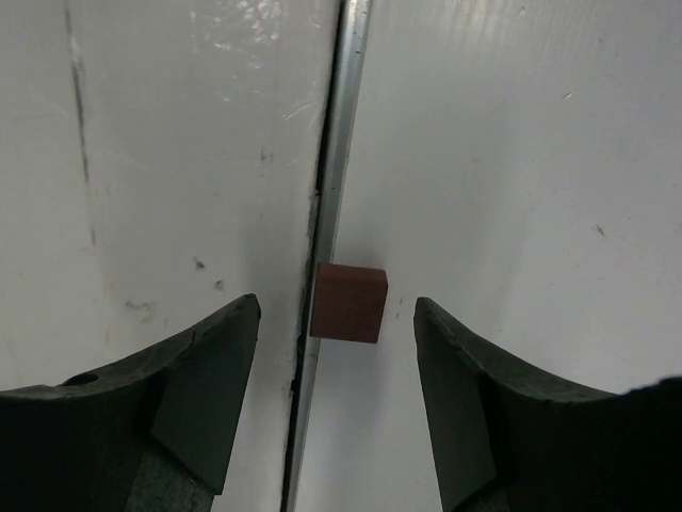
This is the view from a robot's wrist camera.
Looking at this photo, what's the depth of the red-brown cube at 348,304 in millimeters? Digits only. 174
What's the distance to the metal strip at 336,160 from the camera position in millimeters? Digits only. 163
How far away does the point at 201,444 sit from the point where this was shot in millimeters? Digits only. 97
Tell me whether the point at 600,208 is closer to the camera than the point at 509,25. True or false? False.
